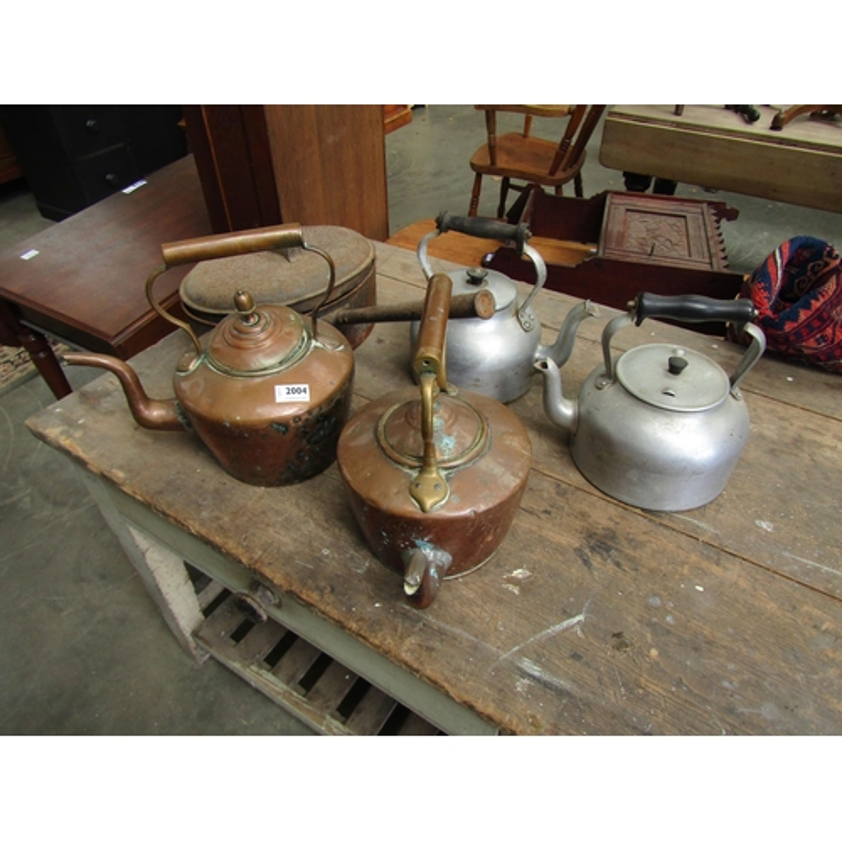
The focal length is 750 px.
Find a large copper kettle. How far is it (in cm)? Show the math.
Position in the image: (435, 467)
Endpoints: (428, 605), (438, 275)
Apparent size = sqrt((438 - 428)**2 + (605 - 275)**2) = 330 px
Physical size ~ 31.8 cm
Distance = focal length * physical size / apparent size = 750 * 31.8 / 330 = 72.3 cm
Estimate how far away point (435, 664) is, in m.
0.736
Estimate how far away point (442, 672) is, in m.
0.730
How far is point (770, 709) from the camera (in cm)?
71.2
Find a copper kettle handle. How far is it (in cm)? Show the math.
Position in the image: (430, 388)
Endpoints: (426, 511), (438, 273)
Apparent size = sqrt((438 - 426)**2 + (511 - 273)**2) = 238 px
Physical size ~ 21.0 cm
Distance = focal length * physical size / apparent size = 750 * 21.0 / 238 = 66.2 cm
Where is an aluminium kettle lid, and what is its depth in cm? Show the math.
Position in the image: (672, 378)
Endpoints: (617, 366), (730, 389)
Apparent size = sqrt((730 - 617)**2 + (389 - 366)**2) = 115 px
Physical size ~ 12.7 cm
Distance = focal length * physical size / apparent size = 750 * 12.7 / 115 = 82.8 cm
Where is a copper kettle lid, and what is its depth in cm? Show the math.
Position in the image: (447, 433)
Endpoints: (378, 433), (487, 431)
Apparent size = sqrt((487 - 378)**2 + (433 - 431)**2) = 109 px
Physical size ~ 10.7 cm
Distance = focal length * physical size / apparent size = 750 * 10.7 / 109 = 73.6 cm
